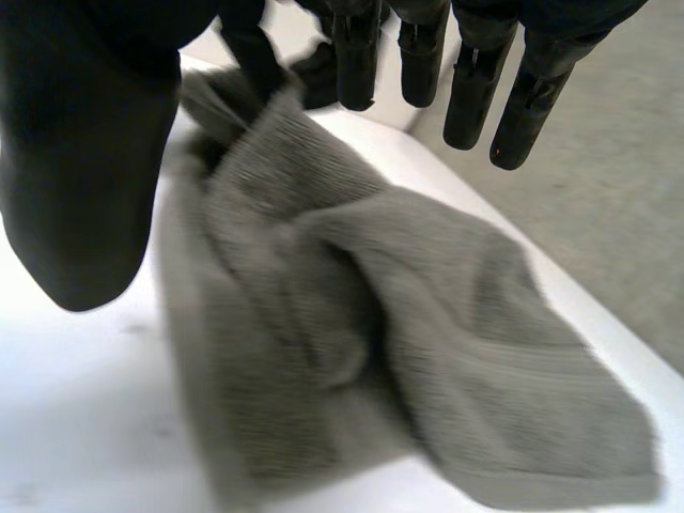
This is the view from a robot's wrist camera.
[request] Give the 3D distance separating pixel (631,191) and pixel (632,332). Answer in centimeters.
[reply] 21.2 cm
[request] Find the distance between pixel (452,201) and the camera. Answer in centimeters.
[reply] Roughly 69.9 cm from the viewpoint.
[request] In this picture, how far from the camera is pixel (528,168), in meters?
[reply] Depth: 0.751 m.
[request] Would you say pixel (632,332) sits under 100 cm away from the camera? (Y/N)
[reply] Y
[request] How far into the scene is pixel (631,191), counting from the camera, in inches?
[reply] About 24.9 in from the camera.
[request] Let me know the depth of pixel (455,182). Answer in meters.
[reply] Looks like 0.812 m.
